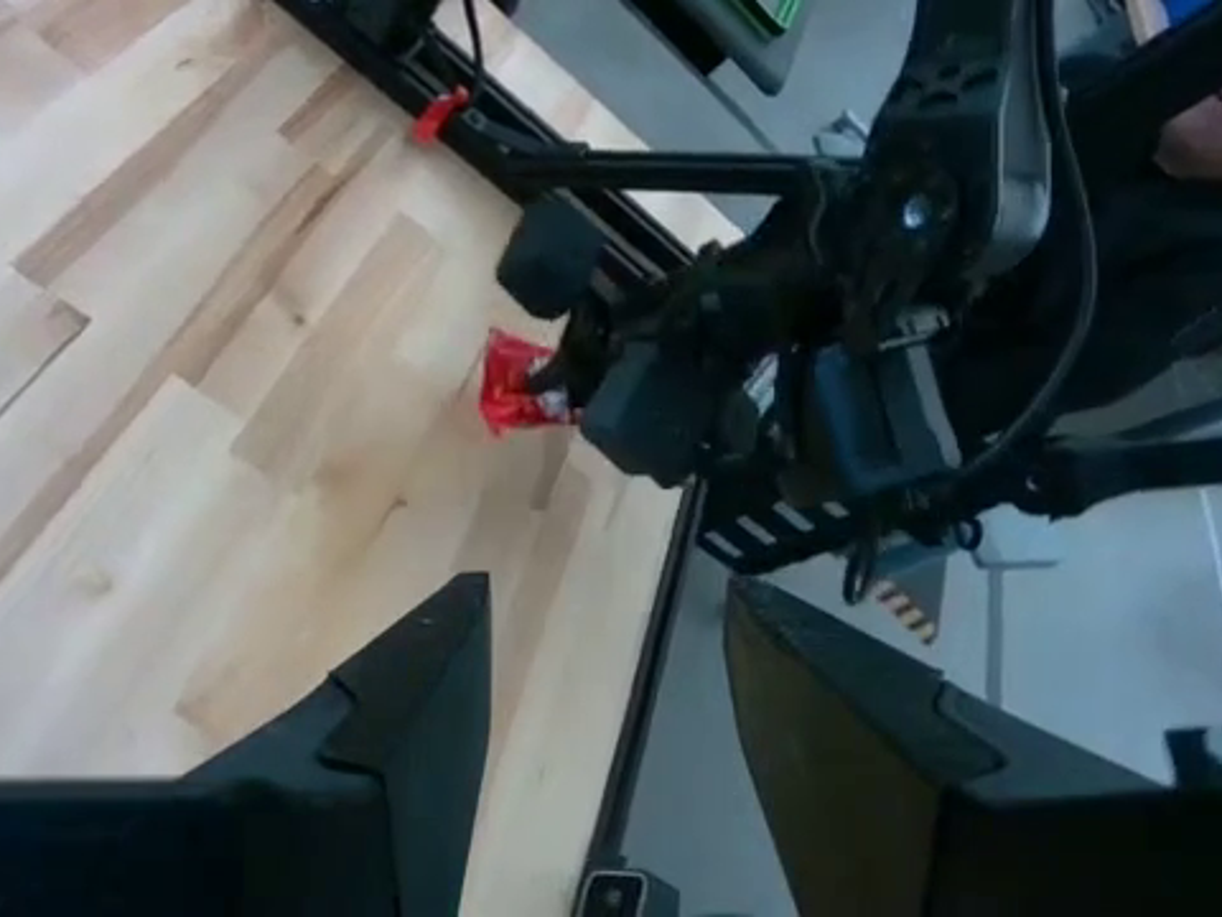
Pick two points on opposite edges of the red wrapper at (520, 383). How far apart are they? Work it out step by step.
True size ~ 5.4 cm
Edge pixels: (513, 336), (528, 427)
Apparent size = sqrt((528 - 513)**2 + (427 - 336)**2) = 92 px
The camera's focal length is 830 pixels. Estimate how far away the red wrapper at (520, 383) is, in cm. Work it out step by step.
Distance from the camera = focal length * true size / apparent size = 830 * 5.4 / 92 = 48.7 cm
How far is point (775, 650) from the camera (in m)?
0.087
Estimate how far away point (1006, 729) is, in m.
0.066
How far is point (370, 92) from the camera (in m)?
0.570
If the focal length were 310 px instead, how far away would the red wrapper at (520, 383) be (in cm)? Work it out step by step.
Distance from the camera = focal length * true size / apparent size = 310 * 5.4 / 92 = 18.2 cm
